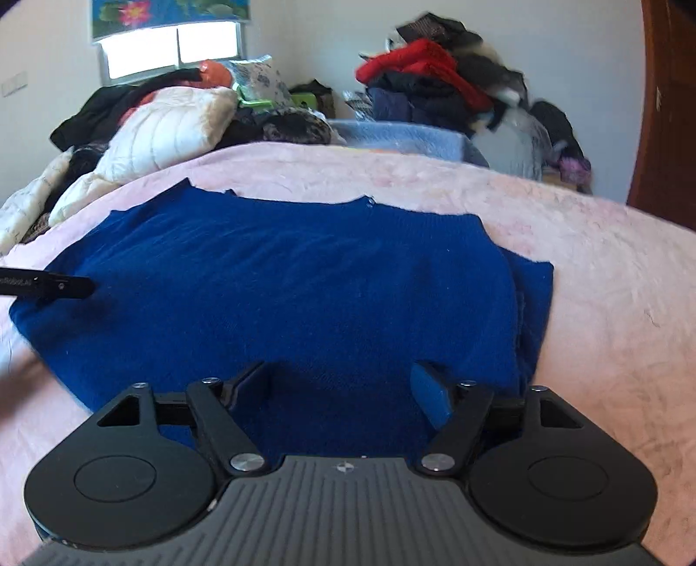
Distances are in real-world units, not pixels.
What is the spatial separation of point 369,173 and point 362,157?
0.089 meters

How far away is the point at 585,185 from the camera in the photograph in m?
1.391

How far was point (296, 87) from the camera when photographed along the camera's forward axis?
7.077 feet

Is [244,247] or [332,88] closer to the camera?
[244,247]

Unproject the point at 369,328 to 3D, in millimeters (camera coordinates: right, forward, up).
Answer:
(14, 171, -20)

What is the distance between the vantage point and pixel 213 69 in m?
0.719

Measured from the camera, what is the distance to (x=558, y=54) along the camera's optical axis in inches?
47.04

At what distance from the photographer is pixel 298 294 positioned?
0.638ft

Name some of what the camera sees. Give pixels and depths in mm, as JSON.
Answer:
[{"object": "red coat", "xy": [417, 56], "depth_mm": 1168}]

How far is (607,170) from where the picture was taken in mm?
1407

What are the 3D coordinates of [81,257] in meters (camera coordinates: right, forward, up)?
(-0.275, 0.257, 0.035)

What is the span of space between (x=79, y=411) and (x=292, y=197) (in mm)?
296

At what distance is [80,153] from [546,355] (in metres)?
1.062

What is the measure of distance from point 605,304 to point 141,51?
2403 mm

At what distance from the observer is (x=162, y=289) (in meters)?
0.202

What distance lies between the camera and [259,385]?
0.119 m

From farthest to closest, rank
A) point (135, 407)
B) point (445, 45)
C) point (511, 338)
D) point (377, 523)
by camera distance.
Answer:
point (445, 45)
point (511, 338)
point (135, 407)
point (377, 523)

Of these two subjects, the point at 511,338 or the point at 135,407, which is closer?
the point at 135,407
